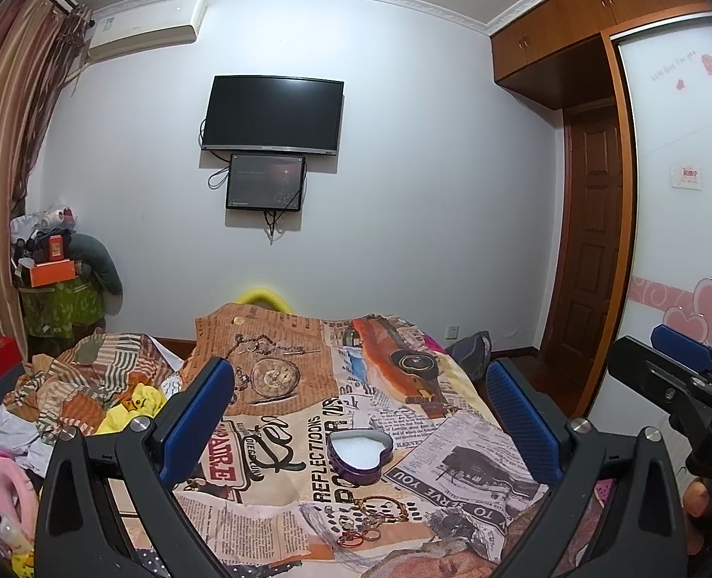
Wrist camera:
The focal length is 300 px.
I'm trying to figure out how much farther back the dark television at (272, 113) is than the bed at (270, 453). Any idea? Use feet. 3 feet
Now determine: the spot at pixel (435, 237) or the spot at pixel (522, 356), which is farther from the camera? The spot at pixel (522, 356)
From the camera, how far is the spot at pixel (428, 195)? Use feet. 6 feet
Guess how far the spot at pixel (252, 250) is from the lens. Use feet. 5 feet
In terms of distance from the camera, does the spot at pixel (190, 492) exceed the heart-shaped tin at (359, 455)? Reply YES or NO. NO
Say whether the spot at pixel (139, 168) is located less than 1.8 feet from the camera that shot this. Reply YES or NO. NO
